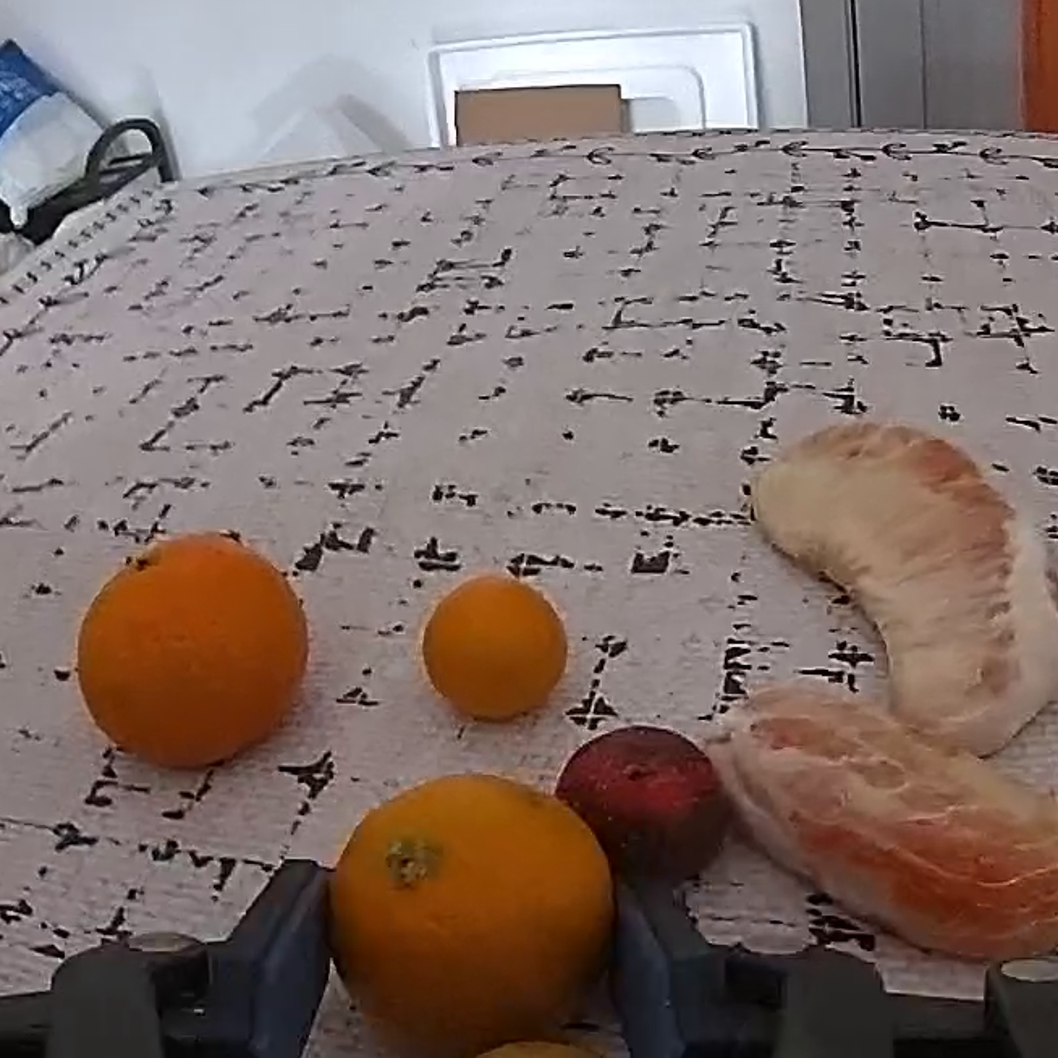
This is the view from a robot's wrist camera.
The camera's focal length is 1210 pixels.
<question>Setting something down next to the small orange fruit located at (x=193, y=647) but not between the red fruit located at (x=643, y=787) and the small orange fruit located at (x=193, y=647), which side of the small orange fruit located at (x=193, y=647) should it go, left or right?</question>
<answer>left</answer>
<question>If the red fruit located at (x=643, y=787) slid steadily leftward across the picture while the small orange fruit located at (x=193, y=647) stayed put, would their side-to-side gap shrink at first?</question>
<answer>yes</answer>
